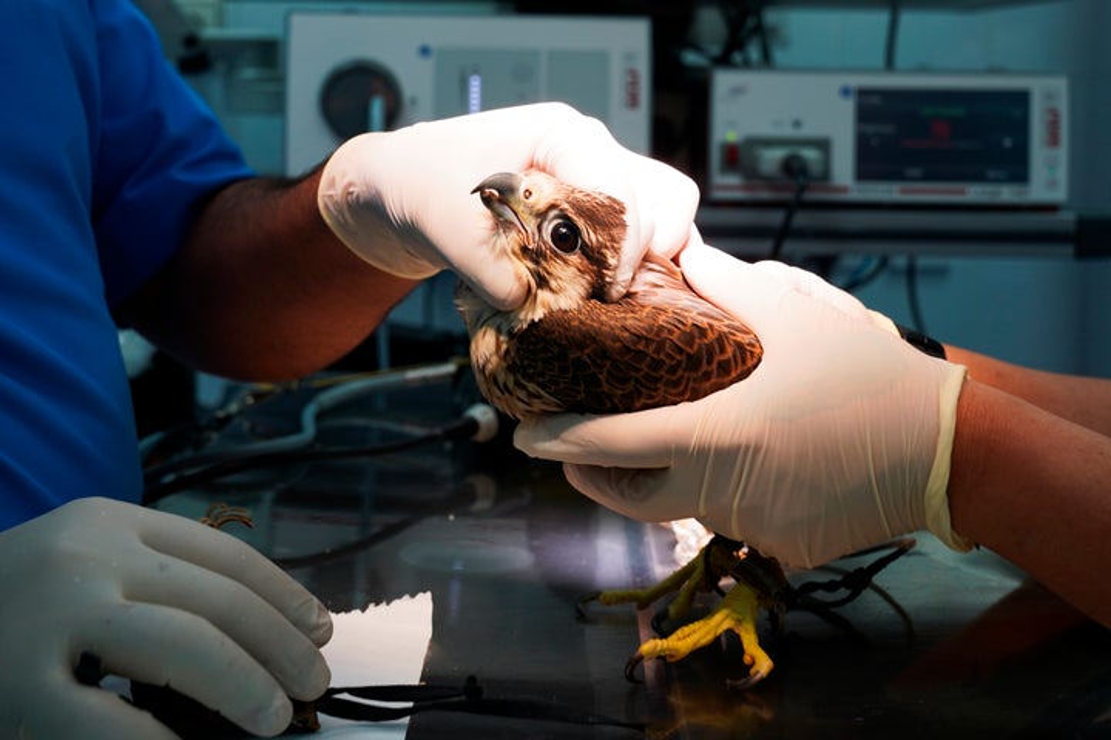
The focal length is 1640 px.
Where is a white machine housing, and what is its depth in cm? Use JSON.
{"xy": [459, 71], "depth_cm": 157.9}
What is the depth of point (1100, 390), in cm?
95.5
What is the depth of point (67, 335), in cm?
90.0
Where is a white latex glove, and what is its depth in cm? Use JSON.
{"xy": [781, 429], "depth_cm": 74.3}
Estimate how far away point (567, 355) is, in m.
0.730
